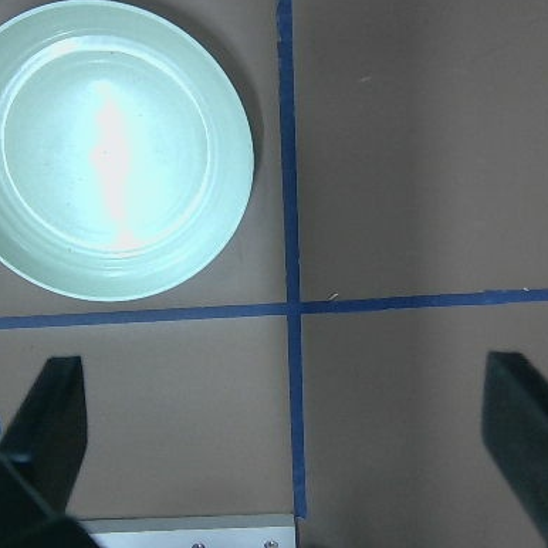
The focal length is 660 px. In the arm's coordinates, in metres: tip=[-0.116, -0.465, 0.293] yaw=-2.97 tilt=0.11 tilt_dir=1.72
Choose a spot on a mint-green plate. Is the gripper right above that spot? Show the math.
Mint-green plate: at (100, 146)
Where the gripper would land: (263, 123)
Error right in the picture ~ -0.108 m
Error up in the picture ~ -0.013 m
Picture right, in the arm's axes = (cos(yaw), sin(yaw)) = (cos(-2.97), sin(-2.97)) = (-0.985, -0.171)
Picture up, in the arm's axes = (-sin(yaw), cos(yaw)) = (0.171, -0.985)
Move = error right * picture right + error up * picture up = -0.108 * (-0.985, -0.171) + (-0.013) * (0.171, -0.985) = (0.104, 0.031) m
New position = tip + move = (-0.116, -0.465) + (0.104, 0.031) = (-0.012, -0.434) m
Distance to move = sqrt(0.104**2 + 0.031**2) = 0.109 m
Lined up (within 0.02 m)? 0.109 >= 0.02, so no
